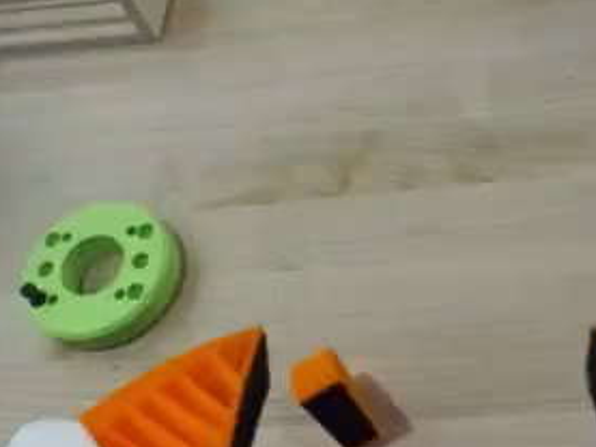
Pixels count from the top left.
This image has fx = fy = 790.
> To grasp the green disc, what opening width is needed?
8.6 centimeters
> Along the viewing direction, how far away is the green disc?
46.1 centimeters
